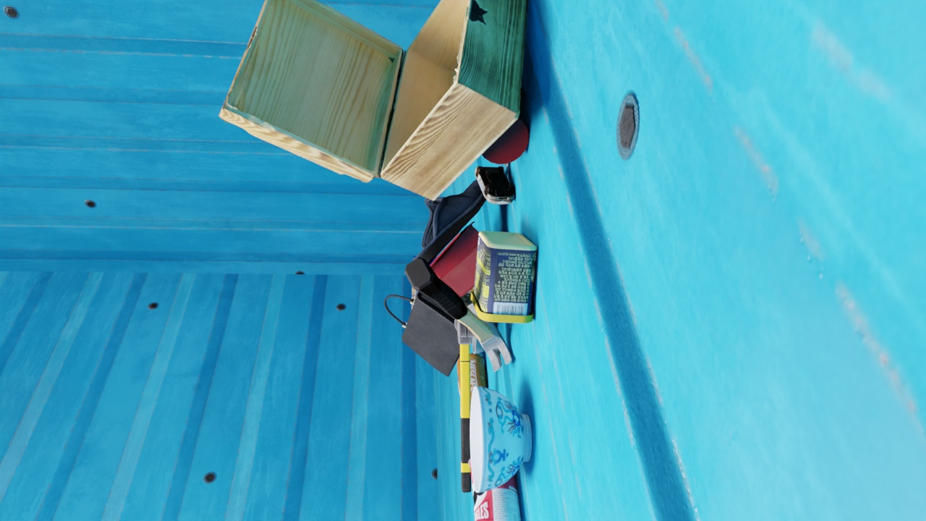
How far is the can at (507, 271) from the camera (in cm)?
94.1
